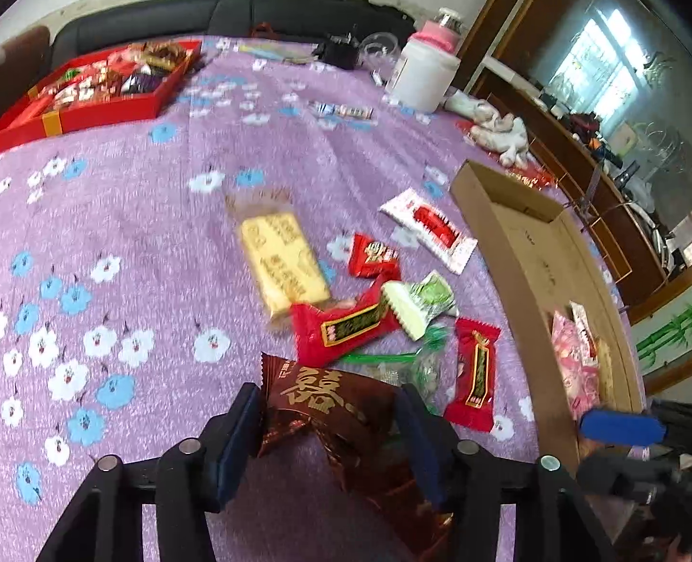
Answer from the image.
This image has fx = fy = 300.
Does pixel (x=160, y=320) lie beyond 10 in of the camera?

No

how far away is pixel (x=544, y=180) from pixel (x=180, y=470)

Roughly 21.5 in

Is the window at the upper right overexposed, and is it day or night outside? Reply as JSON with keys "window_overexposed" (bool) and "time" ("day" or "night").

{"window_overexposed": true, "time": "day"}

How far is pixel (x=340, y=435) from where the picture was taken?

Roughly 3.8 in

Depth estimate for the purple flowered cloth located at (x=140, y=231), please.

Roughly 5.8 in

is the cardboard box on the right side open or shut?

open at the top

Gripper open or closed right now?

The gripper is open, with its two black fingers spread apart.

